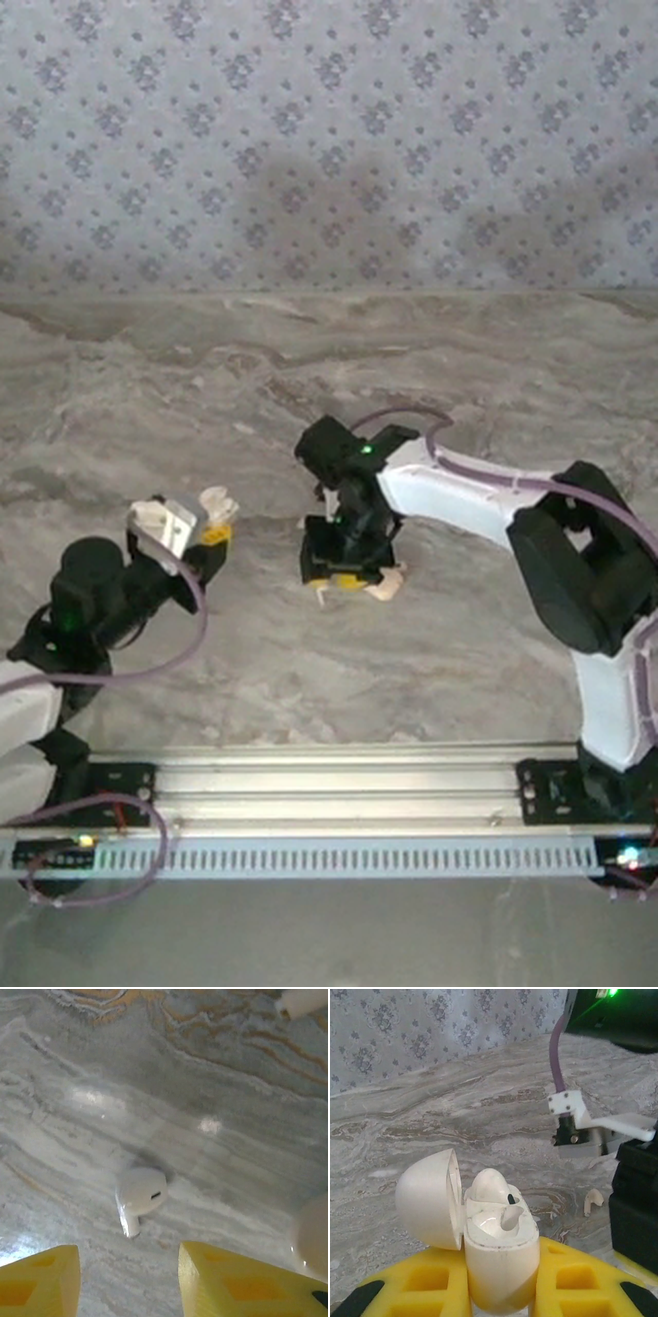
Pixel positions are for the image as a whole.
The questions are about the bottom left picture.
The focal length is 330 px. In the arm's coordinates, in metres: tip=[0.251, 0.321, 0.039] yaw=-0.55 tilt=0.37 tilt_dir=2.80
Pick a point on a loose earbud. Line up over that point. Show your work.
Loose earbud: at (140, 1195)
Going straight down, the gripper lands at: (147, 1218)
Gap right in the image ≈ -0.002 m
Gap up in the image ≈ 0.011 m
Image right, in the arm's axes = (cos(yaw), sin(yaw)) = (cos(-0.55), sin(-0.55)) = (0.853, -0.523)
Image up, in the arm's axes = (-sin(yaw), cos(yaw)) = (0.523, 0.853)
Move = gap right * image right + gap up * image up = -0.002 * (0.853, -0.523) + 0.011 * (0.523, 0.853) = (0.004, 0.010) m
New position = tip + move = (0.251, 0.321) + (0.004, 0.010) = (0.255, 0.331) m
Distance to move = sqrt(0.004^2 + 0.010^2) = 0.011 m
Lined up before the move (within 0.02 m)? 0.011 < 0.02, so yes
